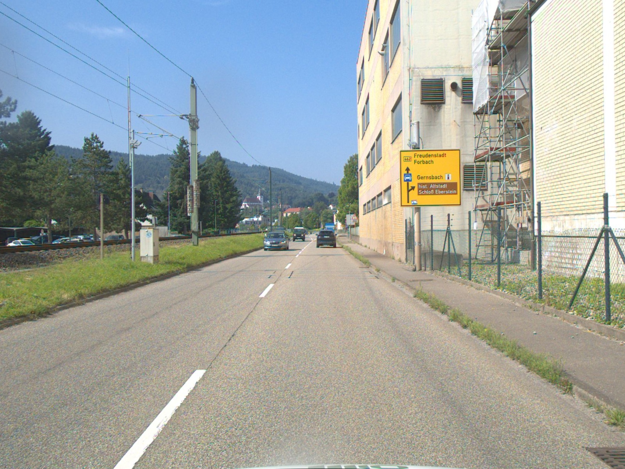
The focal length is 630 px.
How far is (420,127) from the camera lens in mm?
28244

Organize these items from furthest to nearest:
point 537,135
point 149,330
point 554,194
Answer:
point 537,135 > point 554,194 > point 149,330

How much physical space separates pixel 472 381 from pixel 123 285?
1188 centimetres

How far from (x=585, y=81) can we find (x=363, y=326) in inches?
319

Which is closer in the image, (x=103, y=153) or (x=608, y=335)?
(x=608, y=335)

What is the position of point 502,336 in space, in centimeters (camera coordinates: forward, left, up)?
(874, -264, -135)

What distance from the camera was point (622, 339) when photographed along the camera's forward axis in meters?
8.46

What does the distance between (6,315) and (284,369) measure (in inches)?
237

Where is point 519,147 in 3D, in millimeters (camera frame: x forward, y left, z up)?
(22691, -7507, 3004)

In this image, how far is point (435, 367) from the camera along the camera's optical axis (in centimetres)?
746

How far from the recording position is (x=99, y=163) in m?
70.1

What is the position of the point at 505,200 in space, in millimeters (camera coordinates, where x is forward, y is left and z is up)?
(28156, -8665, 1440)

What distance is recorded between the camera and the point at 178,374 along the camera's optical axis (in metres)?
7.07

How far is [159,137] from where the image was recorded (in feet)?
126

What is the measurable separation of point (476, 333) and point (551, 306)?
248 centimetres

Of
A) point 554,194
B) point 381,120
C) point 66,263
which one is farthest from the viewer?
point 381,120

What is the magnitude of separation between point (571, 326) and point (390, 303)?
5025mm

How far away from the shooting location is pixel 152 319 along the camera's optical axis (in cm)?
1148

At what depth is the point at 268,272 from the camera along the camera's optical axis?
24547mm

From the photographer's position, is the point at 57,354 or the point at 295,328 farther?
the point at 295,328

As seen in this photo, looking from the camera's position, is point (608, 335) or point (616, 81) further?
point (616, 81)

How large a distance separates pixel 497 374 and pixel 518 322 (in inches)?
134

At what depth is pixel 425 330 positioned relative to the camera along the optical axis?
10336 millimetres
